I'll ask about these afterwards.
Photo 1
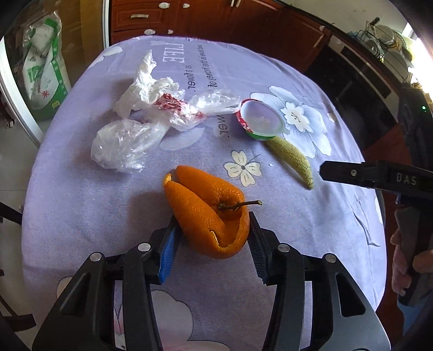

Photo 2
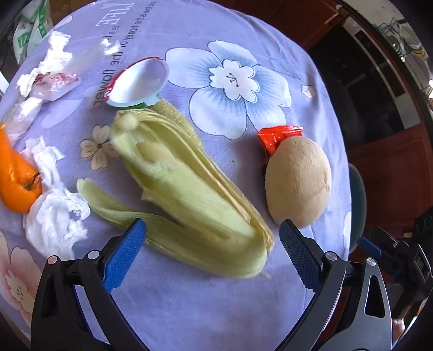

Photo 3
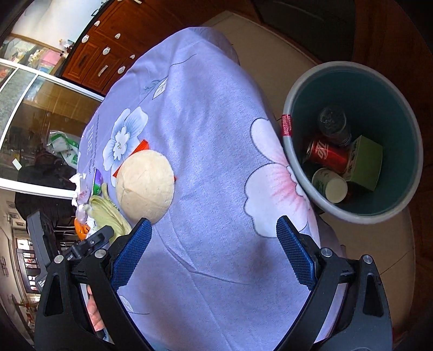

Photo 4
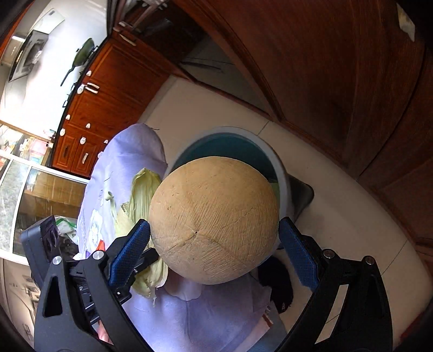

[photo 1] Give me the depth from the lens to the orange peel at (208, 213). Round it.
10 centimeters
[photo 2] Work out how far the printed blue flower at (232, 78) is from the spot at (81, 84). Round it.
17 centimeters
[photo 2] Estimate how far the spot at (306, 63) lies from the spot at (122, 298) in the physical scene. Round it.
47 centimeters
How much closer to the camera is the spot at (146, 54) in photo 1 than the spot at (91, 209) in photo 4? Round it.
31 centimeters
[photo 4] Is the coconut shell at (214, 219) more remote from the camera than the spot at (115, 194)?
No
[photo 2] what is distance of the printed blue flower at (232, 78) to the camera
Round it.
17 centimeters
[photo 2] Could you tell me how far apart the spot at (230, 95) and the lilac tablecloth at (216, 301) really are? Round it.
21 centimeters
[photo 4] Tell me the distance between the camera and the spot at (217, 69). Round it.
48 centimeters
